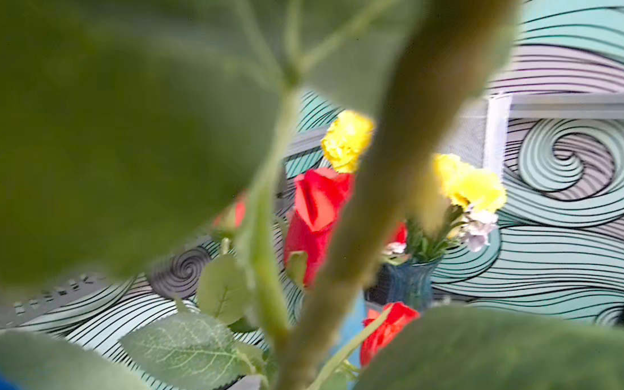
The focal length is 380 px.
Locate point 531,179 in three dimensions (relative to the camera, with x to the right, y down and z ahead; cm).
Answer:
(34.6, -1.8, 68.4)

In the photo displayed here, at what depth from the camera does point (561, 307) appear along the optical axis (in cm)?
69.8

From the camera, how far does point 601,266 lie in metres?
0.65

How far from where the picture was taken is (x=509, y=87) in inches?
26.54

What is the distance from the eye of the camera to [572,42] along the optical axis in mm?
616

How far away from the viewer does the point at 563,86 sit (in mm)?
629

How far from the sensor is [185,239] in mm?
79

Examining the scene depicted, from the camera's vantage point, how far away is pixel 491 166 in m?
0.66

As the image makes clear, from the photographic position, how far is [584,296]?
67.2 centimetres

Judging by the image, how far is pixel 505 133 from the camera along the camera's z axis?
68.0 cm
